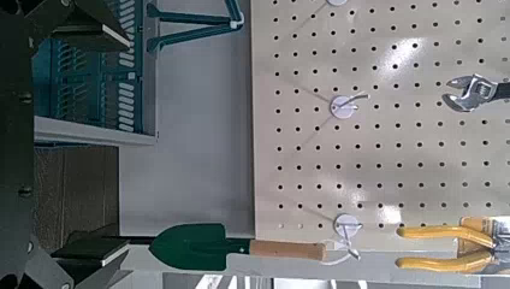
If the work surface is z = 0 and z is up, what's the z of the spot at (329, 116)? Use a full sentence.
Relative to the work surface, the height of the spot at (329, 116) is 1.2 inches.
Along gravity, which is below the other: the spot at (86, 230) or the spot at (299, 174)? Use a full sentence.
The one that's lower is the spot at (299, 174).
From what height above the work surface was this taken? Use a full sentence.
The camera is 16.9 inches above the work surface.
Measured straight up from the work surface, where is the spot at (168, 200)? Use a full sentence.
The spot at (168, 200) is 0.0 inches above the work surface.
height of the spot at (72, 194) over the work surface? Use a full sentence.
Measured up from the work surface, the spot at (72, 194) is at 3.8 inches.
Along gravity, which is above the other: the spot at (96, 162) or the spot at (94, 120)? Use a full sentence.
The one that's higher is the spot at (94, 120).
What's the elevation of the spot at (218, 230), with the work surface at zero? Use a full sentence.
Relative to the work surface, the height of the spot at (218, 230) is 5.0 inches.
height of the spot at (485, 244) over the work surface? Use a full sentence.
Measured up from the work surface, the spot at (485, 244) is at 4.2 inches.
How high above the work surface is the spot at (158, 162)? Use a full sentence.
Measured up from the work surface, the spot at (158, 162) is at 0.0 inches.
